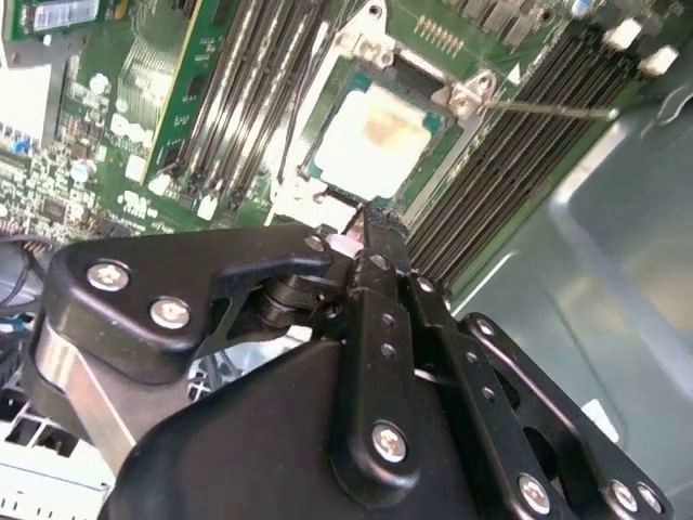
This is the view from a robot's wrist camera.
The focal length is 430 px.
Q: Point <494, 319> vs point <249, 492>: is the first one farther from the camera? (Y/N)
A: Y.
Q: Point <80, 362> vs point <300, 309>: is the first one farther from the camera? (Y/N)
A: N.
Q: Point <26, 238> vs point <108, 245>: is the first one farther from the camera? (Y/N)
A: Y.
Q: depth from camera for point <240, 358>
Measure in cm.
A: 30.7 centimeters.
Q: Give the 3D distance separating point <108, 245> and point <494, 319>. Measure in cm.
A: 19.0 centimeters.
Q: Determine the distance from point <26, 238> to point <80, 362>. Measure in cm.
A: 21.0 centimeters.
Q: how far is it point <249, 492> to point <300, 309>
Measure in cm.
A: 6.1 centimeters.
